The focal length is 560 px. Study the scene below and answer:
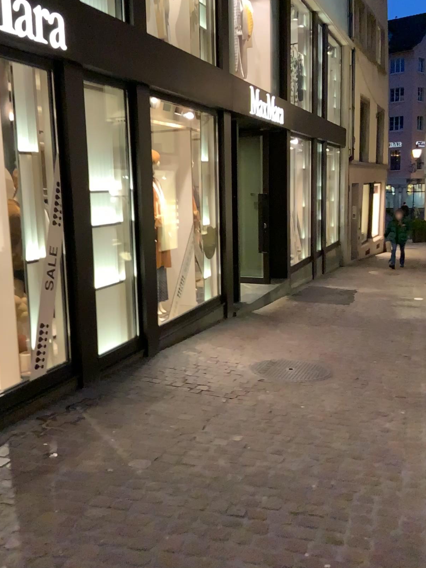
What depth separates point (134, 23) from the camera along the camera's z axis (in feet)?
15.4

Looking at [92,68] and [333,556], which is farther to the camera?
[92,68]

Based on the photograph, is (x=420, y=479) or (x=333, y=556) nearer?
(x=333, y=556)

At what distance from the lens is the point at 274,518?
8.55ft

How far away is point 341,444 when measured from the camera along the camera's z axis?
340 cm

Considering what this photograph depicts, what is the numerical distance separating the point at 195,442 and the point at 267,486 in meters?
0.65

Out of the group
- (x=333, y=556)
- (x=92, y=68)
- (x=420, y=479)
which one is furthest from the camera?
(x=92, y=68)

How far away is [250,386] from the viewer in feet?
14.8

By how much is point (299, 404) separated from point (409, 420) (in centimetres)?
75

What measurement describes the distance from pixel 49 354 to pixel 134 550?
2.04 metres

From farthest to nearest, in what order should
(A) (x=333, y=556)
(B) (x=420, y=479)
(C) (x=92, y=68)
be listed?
1. (C) (x=92, y=68)
2. (B) (x=420, y=479)
3. (A) (x=333, y=556)

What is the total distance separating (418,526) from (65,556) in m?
1.52

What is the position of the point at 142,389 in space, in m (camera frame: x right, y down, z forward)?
(-0.55, 0.82, 4.40)

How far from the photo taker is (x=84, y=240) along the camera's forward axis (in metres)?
4.35

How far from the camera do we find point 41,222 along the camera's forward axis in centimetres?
415

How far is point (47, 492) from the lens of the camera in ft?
9.22

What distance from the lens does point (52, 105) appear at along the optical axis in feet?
13.5

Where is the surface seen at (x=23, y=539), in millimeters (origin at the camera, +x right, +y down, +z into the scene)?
(-808, 1089, 2429)

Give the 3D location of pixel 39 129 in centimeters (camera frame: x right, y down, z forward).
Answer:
(-132, -117, 420)

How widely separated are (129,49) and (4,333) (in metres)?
2.51

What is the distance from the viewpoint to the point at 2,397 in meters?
3.70

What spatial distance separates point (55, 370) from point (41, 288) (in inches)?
24.2
